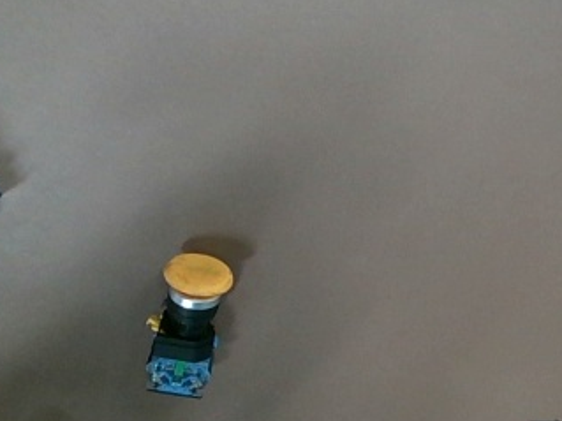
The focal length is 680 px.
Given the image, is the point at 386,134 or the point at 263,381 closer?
the point at 386,134

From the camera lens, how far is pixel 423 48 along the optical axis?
0.365 m

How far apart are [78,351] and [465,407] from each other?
0.831 ft

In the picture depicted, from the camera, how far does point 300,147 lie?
387 mm

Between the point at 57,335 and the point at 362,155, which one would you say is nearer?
the point at 362,155

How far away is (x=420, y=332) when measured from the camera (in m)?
0.433

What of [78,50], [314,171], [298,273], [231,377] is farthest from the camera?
[231,377]

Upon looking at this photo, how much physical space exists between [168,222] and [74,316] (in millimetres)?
83

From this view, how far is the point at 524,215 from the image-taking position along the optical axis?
1.323ft

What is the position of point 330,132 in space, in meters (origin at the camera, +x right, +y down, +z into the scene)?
(0.028, -0.044, 0.383)

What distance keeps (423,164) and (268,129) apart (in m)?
0.092

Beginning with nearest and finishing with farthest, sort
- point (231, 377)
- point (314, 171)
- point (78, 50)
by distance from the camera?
1. point (78, 50)
2. point (314, 171)
3. point (231, 377)

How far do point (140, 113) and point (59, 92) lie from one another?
1.66 inches

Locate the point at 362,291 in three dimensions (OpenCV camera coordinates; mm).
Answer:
(51, 50, 422)

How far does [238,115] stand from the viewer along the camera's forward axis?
14.94 inches

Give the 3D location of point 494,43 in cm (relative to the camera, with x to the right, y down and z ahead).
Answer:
(11.8, -9.3, 36.4)

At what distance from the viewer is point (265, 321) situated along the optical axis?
16.90 inches

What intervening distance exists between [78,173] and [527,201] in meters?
0.260

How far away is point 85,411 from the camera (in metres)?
0.452

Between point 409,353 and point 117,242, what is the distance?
0.637ft

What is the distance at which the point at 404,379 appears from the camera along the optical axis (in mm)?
447

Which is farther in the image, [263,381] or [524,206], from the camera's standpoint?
[263,381]

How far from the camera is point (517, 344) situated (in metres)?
0.438
